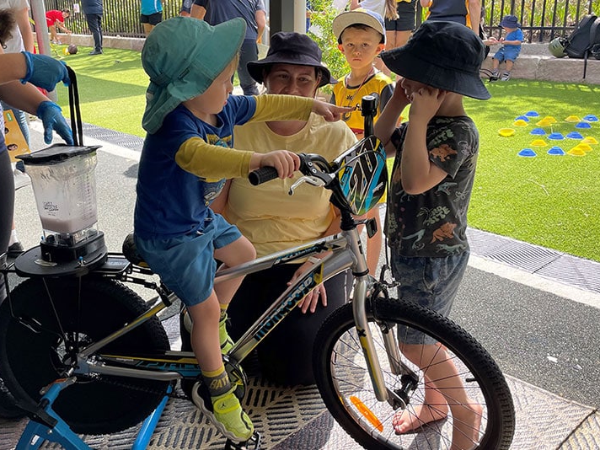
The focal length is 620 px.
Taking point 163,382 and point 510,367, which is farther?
point 510,367

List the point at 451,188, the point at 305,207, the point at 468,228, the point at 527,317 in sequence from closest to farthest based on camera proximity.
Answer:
1. the point at 451,188
2. the point at 305,207
3. the point at 527,317
4. the point at 468,228

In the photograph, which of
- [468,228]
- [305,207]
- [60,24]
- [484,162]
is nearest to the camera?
[305,207]

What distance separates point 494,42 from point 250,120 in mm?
8995

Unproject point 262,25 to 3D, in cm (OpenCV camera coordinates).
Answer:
(-43, -229, 717)

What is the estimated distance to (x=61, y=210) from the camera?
7.14 feet

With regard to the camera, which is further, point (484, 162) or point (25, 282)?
point (484, 162)

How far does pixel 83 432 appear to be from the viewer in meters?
2.39

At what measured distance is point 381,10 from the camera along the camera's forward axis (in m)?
7.02

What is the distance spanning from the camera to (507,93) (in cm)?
866

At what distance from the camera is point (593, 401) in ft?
8.44

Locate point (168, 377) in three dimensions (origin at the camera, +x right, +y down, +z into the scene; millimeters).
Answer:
(-470, 546, 2244)

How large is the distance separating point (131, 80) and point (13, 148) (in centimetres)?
827

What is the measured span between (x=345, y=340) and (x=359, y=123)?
5.36ft

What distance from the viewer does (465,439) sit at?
2.21 metres

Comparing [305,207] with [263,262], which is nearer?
[263,262]

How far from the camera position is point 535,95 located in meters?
8.46

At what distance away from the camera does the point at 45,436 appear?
2.18 m

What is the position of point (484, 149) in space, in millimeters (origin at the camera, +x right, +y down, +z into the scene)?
(1823, -743, 6095)

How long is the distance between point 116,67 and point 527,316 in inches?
445

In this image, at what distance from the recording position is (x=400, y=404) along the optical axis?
2187mm

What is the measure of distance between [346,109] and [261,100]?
30 cm

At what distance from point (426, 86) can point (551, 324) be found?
5.84 feet
